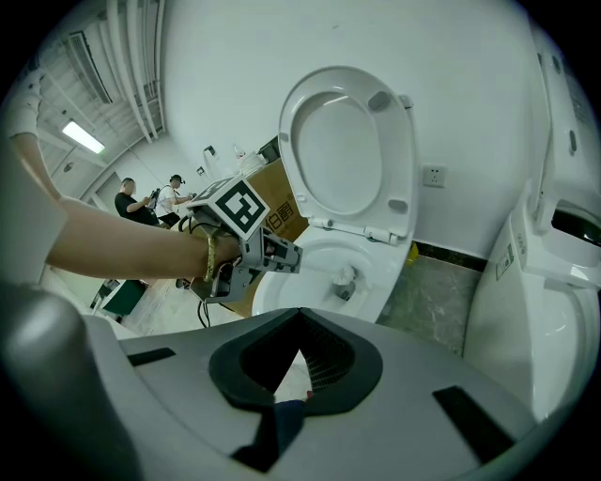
Which is farther from the spot the photo was taken from, point (229,160) or point (199,174)?

point (199,174)

Determine whether point (263,196) is positioned farther from the camera than point (237,258). (yes/no)

Yes

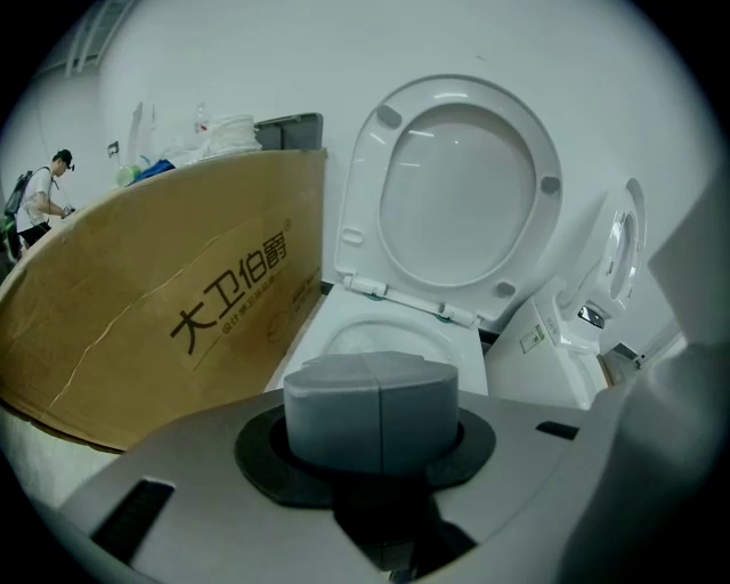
Which is farther from the spot the photo was taken from, point (346,241) or the raised lid at (456,193)?

point (346,241)

Determine whether point (411,321) is positioned farther from the camera than point (333,248). (yes/no)

No

